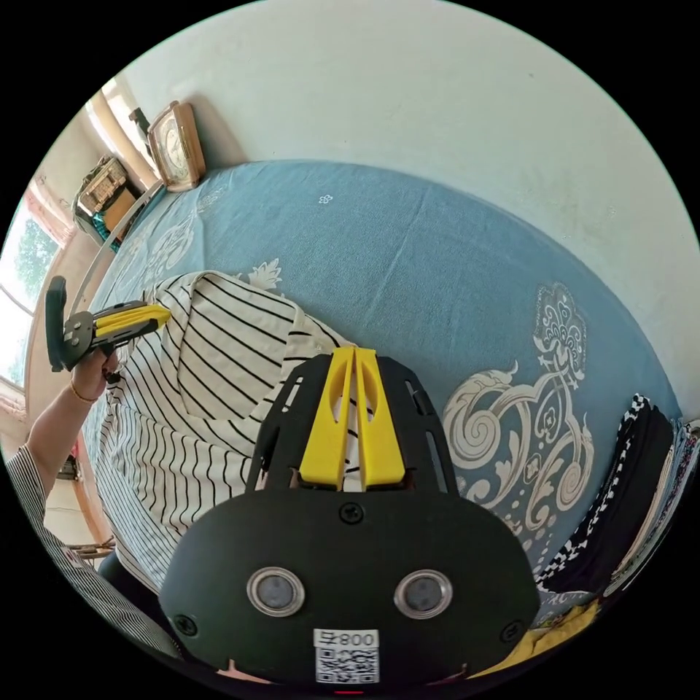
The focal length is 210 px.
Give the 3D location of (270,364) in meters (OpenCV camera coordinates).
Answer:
(-0.094, 0.008, 0.223)

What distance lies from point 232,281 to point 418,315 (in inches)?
10.48

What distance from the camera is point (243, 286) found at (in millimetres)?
259

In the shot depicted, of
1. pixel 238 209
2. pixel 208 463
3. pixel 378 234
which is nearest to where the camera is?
pixel 208 463

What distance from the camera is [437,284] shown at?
0.730 feet

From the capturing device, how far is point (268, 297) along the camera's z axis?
0.247 metres

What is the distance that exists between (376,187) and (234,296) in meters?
0.294

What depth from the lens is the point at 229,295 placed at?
0.853 ft

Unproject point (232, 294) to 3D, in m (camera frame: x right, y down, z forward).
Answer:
(-0.173, -0.090, 0.259)

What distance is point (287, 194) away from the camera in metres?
0.310

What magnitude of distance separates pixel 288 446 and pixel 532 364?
26.2cm

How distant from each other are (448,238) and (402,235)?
0.209ft

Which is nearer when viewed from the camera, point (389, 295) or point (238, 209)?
point (389, 295)

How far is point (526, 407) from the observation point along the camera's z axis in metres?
0.175

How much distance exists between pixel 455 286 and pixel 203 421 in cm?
35.4

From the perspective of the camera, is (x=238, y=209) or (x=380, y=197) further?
(x=238, y=209)

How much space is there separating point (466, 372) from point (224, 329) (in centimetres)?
30.0

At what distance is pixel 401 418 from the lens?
0.077m

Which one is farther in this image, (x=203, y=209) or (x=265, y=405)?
(x=203, y=209)

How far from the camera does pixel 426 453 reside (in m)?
0.065

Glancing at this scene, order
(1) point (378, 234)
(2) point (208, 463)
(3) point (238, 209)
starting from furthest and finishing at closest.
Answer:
(3) point (238, 209), (1) point (378, 234), (2) point (208, 463)

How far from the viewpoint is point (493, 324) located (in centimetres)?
20.3

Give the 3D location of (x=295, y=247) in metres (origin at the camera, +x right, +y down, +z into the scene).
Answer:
(-0.083, -0.159, 0.266)
